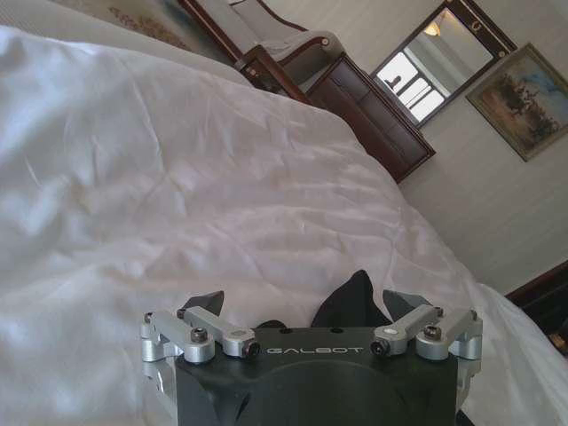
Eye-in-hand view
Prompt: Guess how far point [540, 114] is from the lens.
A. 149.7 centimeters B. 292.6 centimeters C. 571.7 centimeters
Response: B.

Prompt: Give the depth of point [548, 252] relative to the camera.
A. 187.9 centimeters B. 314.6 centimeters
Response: B.

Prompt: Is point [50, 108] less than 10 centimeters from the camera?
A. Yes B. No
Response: B.

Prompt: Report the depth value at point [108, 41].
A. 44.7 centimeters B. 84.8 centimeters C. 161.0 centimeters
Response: B.

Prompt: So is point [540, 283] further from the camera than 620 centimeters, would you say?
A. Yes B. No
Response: B.

